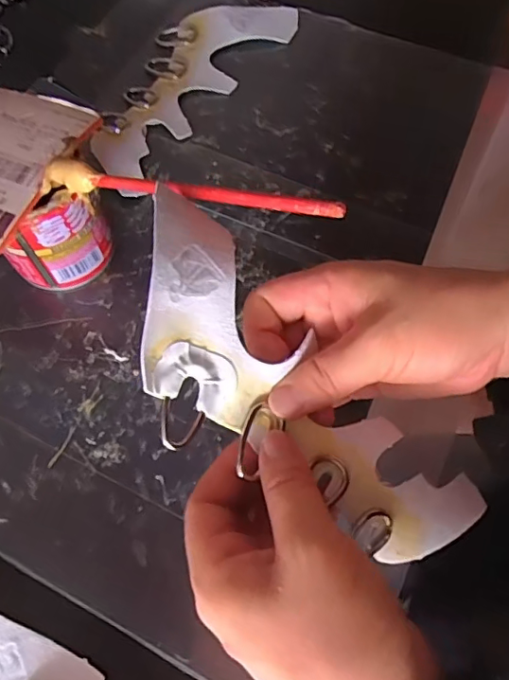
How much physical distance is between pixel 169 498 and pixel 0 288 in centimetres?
17.0

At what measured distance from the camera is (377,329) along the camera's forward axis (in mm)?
211

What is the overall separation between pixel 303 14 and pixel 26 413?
36.8cm

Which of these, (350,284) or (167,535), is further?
(167,535)

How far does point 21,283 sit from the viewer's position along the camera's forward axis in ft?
1.092

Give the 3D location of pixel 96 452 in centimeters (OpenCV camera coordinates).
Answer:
(-8.4, 6.0, 28.6)

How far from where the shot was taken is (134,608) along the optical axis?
0.245 meters

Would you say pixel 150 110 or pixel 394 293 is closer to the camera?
pixel 394 293

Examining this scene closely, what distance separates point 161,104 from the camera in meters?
0.390

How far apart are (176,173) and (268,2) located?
7.49 inches

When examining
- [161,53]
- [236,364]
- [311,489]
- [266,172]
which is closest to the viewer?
[311,489]

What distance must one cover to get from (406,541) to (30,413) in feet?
0.674

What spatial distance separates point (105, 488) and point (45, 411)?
0.057 meters

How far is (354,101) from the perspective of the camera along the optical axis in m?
0.390

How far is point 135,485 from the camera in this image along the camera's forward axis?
0.279 metres

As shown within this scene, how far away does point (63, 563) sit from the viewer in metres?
0.255

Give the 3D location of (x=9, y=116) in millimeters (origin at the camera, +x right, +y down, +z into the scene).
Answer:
(-135, -123, 298)

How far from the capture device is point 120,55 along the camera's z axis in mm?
410

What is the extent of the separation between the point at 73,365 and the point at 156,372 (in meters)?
0.126

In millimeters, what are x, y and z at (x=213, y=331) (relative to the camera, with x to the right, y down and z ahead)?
(-17, -3, 217)

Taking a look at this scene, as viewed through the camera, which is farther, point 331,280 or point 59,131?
point 59,131

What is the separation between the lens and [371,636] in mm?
160

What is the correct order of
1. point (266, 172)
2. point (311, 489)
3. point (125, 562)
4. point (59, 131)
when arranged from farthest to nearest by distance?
point (266, 172)
point (59, 131)
point (125, 562)
point (311, 489)
